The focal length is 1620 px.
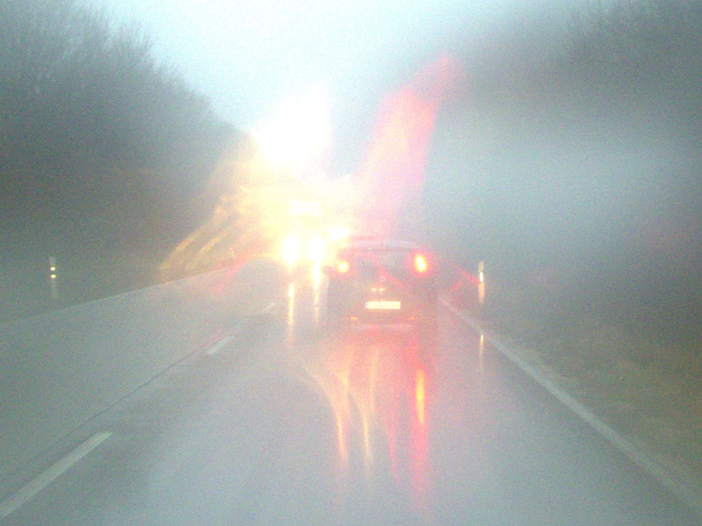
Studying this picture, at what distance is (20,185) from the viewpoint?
1814 inches

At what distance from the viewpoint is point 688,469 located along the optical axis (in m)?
10.9

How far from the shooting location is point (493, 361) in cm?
3454

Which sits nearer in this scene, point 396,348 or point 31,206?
point 396,348

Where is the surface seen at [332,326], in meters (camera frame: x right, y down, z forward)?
(-0.27, 0.91, 23.42)

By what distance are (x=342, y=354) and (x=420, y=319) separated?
3.98ft

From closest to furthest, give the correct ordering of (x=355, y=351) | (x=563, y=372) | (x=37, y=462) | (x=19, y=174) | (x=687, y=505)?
(x=687, y=505) → (x=37, y=462) → (x=563, y=372) → (x=355, y=351) → (x=19, y=174)

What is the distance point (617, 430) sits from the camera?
13150 mm

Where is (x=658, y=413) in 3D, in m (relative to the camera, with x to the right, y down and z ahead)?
(2.71, 1.32, 14.23)

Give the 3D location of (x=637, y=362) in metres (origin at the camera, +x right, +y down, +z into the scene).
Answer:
(3.03, 1.04, 17.12)

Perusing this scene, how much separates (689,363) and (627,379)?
2.09m

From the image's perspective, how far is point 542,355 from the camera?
2030cm

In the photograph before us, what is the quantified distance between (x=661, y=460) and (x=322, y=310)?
12.2m

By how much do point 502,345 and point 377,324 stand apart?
38.4 ft

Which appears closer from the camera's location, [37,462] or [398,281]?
[37,462]

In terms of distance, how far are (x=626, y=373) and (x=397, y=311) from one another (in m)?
6.74

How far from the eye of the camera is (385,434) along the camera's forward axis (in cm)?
2322

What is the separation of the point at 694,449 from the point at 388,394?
1196cm

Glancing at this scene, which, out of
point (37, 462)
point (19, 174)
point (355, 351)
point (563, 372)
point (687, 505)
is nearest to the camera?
point (687, 505)

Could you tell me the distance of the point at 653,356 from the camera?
19297 mm

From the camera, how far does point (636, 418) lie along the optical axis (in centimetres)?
1415

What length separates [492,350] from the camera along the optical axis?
1363 inches

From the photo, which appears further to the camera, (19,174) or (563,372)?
(19,174)
